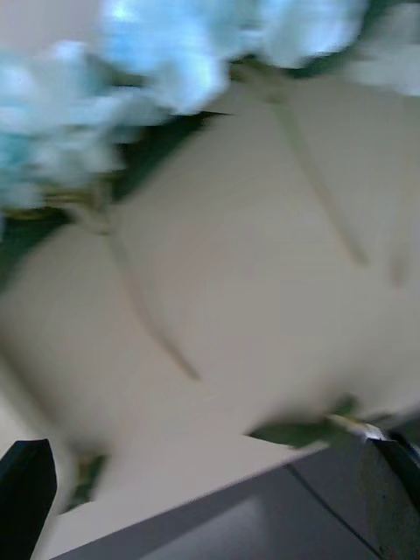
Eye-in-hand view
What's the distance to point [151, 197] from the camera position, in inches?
11.0 inches.
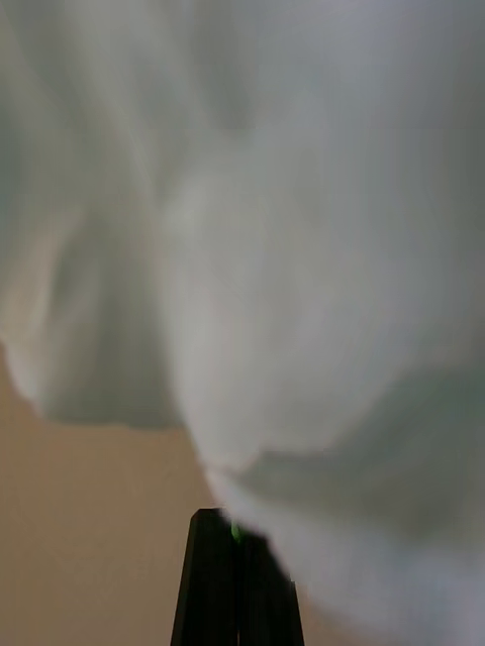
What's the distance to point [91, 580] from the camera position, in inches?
8.4 inches.
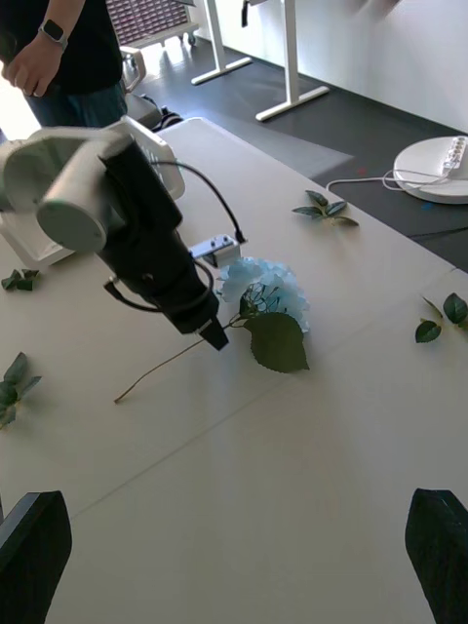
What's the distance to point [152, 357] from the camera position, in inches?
23.5 inches.
